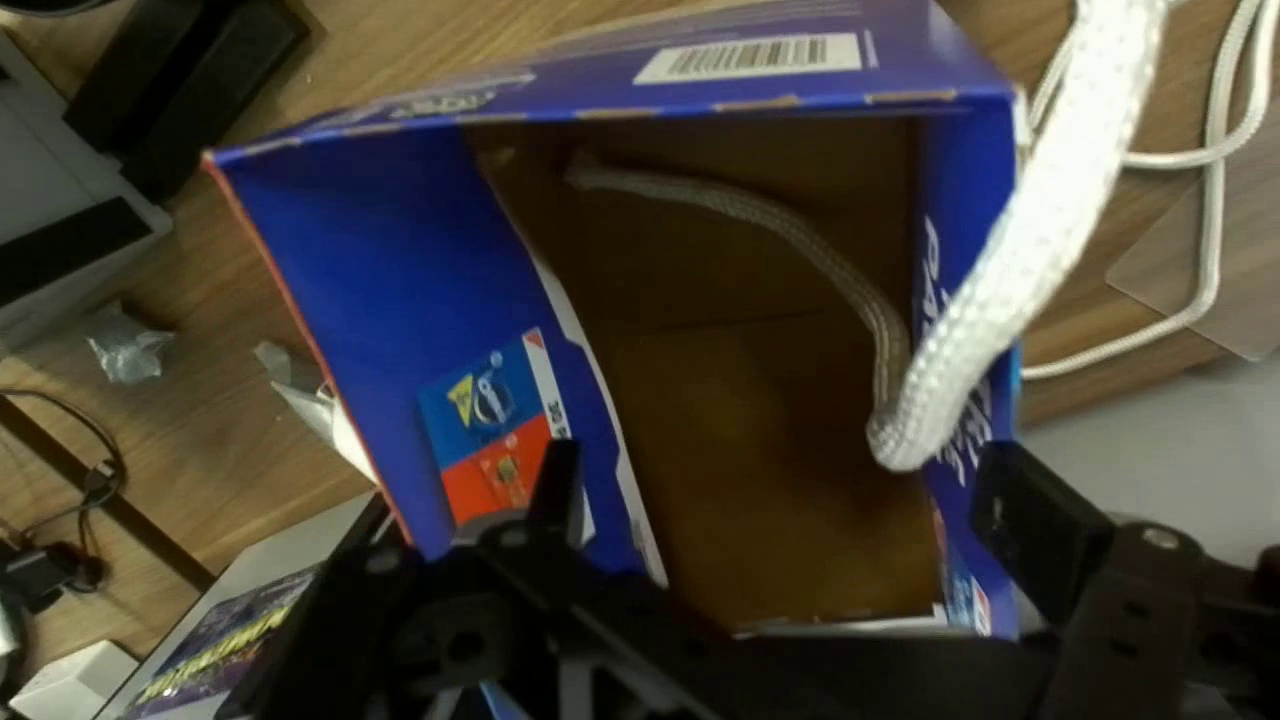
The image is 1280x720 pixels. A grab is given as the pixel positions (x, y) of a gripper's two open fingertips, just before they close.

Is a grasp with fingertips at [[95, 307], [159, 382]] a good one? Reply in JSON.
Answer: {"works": true}

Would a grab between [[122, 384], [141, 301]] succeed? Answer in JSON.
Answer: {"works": true}

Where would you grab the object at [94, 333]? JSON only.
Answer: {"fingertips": [[100, 301], [171, 381]]}

